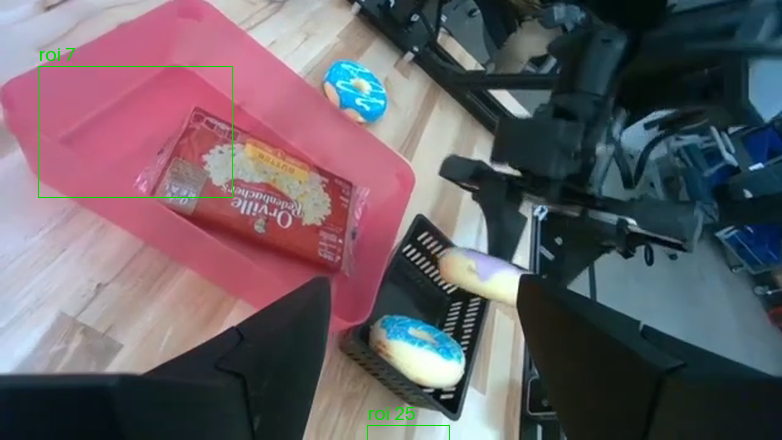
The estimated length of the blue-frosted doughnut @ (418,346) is 8 centimetres.
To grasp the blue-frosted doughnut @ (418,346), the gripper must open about 5 centimetres.
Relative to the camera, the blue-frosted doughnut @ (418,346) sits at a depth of 31 centimetres.
